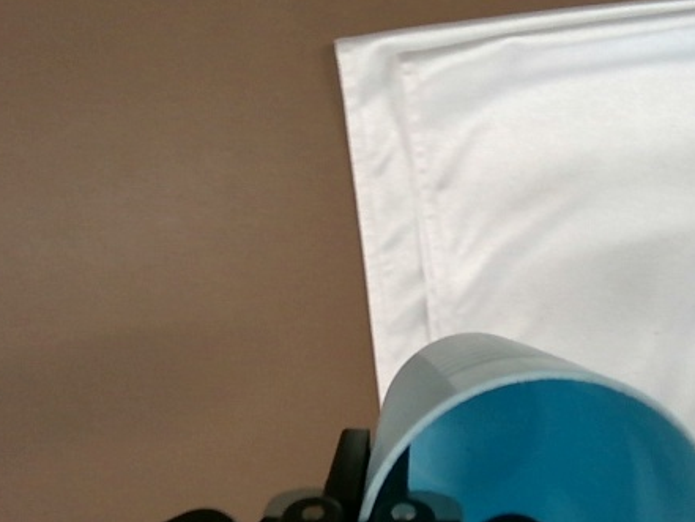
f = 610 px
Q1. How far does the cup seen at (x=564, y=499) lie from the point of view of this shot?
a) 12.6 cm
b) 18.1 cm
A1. b)

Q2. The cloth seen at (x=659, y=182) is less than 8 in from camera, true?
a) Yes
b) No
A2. b)

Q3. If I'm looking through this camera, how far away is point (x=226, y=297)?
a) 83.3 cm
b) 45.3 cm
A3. b)

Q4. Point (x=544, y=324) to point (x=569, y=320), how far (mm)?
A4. 19 mm

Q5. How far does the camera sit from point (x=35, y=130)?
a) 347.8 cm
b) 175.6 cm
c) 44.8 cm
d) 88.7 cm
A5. c)

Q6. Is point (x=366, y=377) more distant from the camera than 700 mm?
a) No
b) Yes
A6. a)

